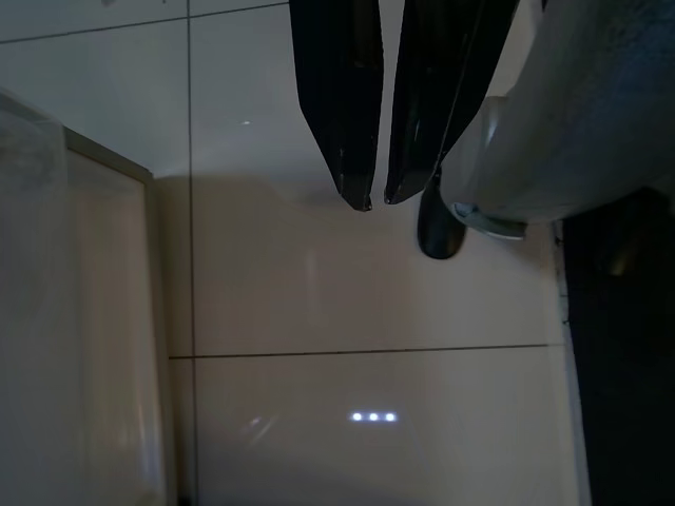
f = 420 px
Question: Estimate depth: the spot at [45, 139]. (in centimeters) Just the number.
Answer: 32.8

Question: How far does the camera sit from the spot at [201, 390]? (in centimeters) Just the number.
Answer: 62.3

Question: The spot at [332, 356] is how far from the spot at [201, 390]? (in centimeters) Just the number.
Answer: 20.3

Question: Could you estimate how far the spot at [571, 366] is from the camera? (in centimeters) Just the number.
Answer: 58.3

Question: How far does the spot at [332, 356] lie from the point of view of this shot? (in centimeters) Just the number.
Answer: 61.7

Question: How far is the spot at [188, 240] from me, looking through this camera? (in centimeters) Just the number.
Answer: 63.6

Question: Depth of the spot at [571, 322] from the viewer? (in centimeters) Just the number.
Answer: 58.4

